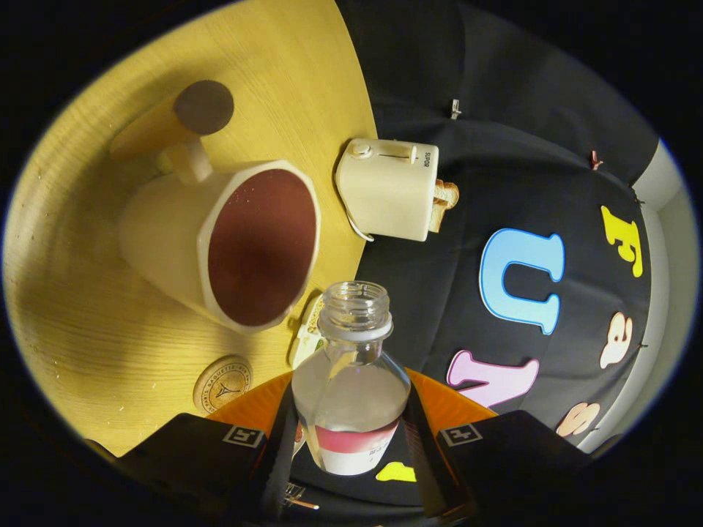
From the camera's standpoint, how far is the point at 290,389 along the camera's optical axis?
0.362ft

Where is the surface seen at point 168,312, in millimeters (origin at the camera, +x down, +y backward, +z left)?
(44, -150, 149)

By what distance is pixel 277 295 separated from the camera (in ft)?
0.384

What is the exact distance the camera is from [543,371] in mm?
451

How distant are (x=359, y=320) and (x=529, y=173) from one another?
100.0 centimetres

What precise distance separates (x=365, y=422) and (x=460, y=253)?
2.008 ft

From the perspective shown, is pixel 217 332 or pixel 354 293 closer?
pixel 354 293

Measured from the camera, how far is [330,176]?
36.9 centimetres

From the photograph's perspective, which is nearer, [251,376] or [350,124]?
[251,376]

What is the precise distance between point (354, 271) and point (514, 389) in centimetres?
59.4

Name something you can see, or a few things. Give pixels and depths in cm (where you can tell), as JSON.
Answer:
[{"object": "cup", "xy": [231, 248]}, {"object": "open bottle", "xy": [352, 380], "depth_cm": 9.8}, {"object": "table", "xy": [99, 329]}]

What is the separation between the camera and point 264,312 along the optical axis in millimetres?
104

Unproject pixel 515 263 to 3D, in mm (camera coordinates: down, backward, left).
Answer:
(-4, -568, -463)

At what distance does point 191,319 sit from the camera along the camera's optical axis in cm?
17.5

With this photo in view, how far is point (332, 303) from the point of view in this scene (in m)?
0.098

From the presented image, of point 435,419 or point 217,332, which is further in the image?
point 217,332

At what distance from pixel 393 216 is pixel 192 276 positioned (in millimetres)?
386

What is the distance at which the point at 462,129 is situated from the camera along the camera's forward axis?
0.744 m
